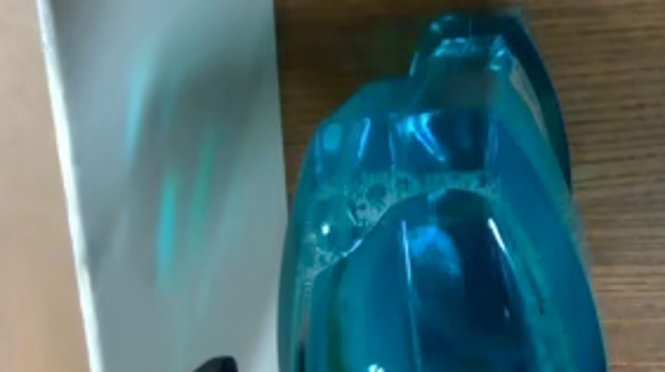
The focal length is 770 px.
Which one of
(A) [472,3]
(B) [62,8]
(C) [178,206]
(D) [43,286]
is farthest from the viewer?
(D) [43,286]

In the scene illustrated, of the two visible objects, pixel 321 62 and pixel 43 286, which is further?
pixel 43 286

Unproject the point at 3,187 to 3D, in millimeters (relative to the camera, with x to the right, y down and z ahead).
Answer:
(-95, -1, 249)

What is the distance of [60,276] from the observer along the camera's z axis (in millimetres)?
254

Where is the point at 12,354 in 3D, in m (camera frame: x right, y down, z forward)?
(-0.098, 0.052, 0.268)

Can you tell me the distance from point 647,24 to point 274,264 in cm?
12.1

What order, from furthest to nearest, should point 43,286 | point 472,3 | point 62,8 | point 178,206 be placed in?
point 43,286
point 472,3
point 178,206
point 62,8

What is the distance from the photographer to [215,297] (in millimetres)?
177

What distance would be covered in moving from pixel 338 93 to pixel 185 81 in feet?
0.216

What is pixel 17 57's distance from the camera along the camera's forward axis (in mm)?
234

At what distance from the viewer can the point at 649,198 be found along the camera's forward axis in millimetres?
203

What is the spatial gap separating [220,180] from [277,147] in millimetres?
44

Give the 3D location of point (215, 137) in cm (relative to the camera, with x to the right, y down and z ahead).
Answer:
(-2.4, -1.1, 17.3)

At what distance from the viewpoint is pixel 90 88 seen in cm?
12.3

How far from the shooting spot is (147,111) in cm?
14.1

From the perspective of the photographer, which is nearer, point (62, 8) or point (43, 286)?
point (62, 8)

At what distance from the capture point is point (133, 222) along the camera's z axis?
13.9 cm

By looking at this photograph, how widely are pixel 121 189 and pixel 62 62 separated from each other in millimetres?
25

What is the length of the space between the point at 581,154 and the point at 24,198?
0.164 metres

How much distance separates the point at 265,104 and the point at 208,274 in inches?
2.11

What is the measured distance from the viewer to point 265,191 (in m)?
0.209

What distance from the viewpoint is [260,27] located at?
20.1 cm

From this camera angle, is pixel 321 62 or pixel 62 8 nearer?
pixel 62 8
